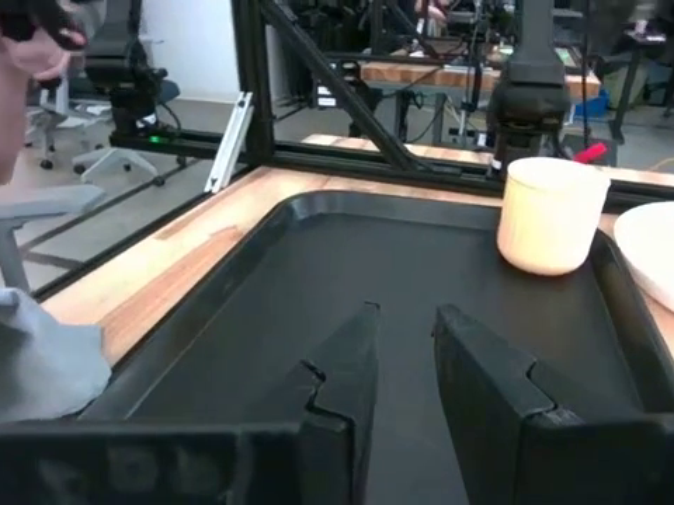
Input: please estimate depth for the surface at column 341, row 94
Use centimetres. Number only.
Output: 60.6
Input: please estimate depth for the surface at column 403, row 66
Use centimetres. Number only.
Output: 161.2
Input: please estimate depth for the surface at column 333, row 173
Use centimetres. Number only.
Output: 65.0
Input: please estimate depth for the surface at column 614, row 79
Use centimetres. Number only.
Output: 333.1
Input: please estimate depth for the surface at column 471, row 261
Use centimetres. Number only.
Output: 44.0
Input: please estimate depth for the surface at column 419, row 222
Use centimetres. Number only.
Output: 51.5
